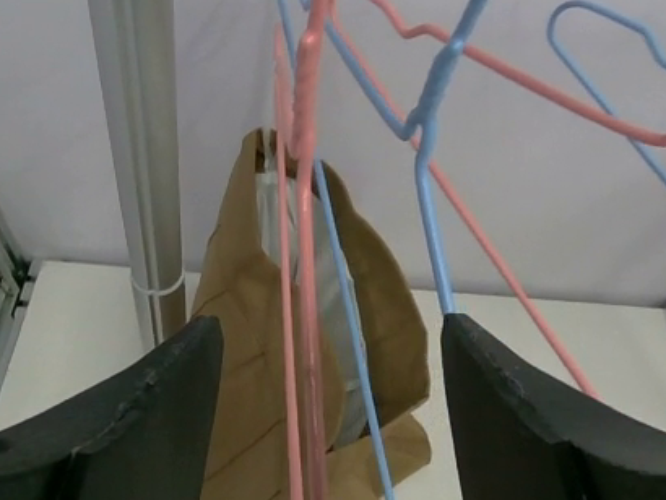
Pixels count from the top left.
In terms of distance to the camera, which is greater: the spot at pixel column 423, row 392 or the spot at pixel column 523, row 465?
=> the spot at pixel column 423, row 392
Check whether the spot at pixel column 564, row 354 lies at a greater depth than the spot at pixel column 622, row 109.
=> yes
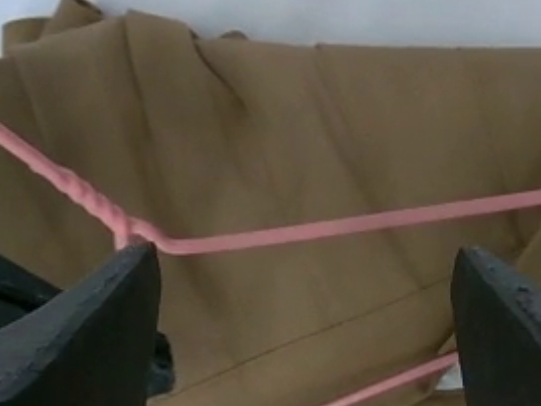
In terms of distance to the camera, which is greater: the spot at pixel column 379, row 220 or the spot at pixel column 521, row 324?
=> the spot at pixel column 379, row 220
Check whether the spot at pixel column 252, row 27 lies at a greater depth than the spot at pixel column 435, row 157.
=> yes
